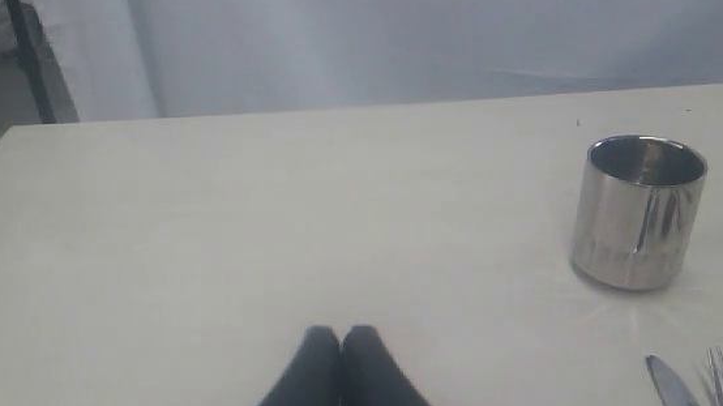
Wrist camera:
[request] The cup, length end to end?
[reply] 3.9 inches
